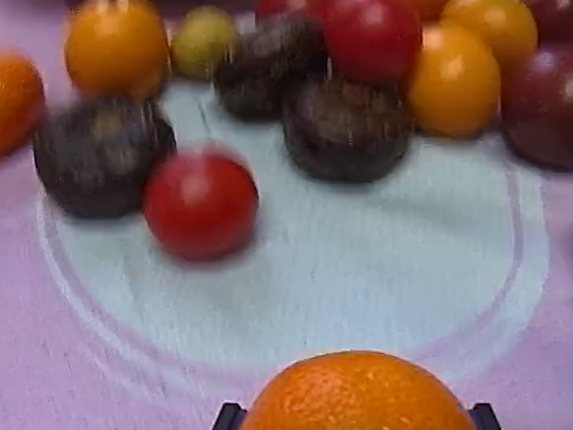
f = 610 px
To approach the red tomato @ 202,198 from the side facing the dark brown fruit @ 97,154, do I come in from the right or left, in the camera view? Left
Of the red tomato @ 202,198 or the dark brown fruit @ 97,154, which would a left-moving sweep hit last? The dark brown fruit
